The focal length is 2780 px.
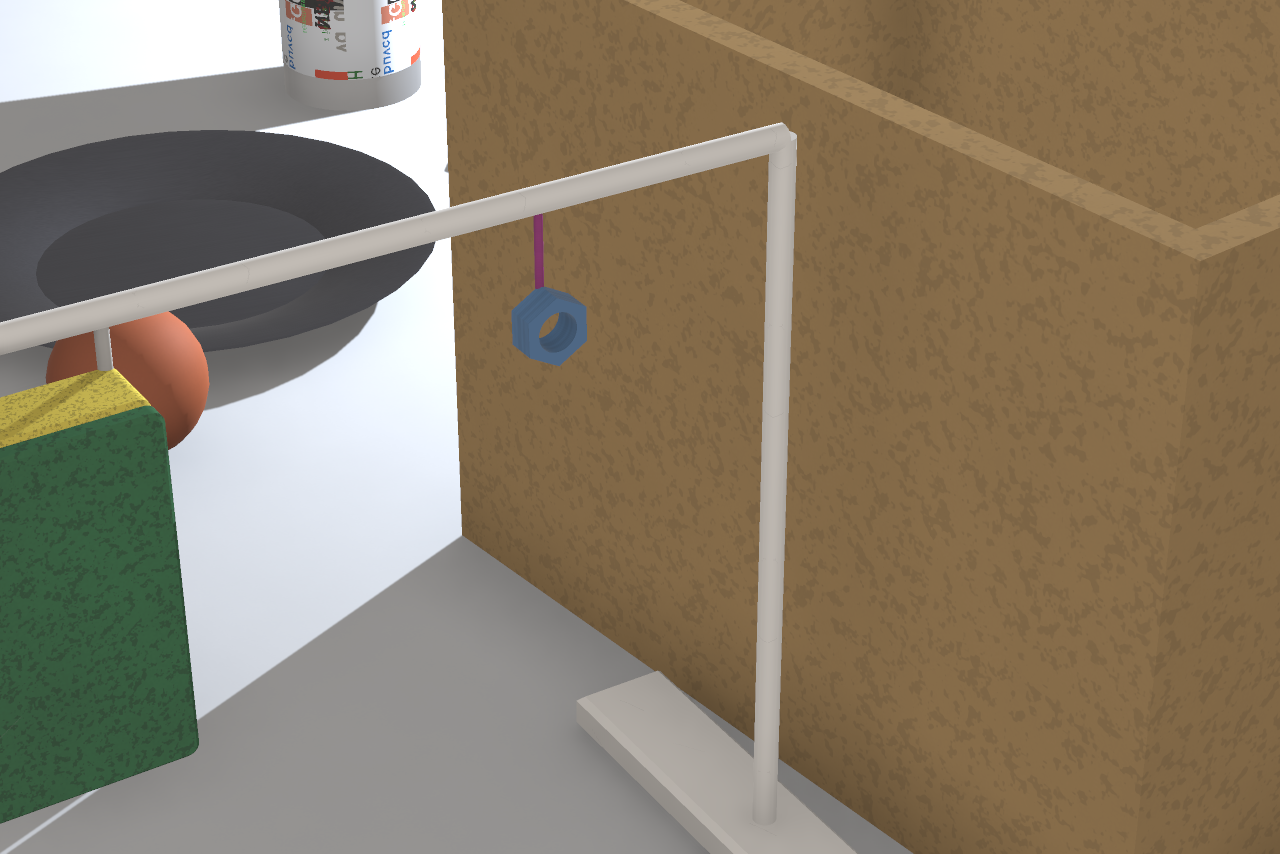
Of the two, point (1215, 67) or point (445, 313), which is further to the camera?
point (445, 313)

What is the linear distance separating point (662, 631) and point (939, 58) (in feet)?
0.77

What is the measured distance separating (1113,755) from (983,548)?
63 mm

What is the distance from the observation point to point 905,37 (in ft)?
3.19

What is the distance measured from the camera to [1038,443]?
2.289 feet

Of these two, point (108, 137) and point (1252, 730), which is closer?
point (1252, 730)

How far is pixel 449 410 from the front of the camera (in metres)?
1.02

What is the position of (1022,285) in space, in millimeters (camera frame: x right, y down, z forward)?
(94, -35, 684)

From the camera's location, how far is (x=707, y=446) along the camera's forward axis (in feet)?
2.67

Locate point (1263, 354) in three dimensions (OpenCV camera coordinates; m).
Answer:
(0.150, -0.017, 0.666)

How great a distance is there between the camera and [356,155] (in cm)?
117.8

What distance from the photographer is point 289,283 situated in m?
1.10

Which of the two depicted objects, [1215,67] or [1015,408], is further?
[1215,67]

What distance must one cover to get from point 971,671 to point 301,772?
0.691 ft

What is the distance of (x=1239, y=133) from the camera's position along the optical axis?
86.4 centimetres

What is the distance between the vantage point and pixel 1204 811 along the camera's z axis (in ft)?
2.41

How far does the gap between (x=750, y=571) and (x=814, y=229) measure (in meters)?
0.12
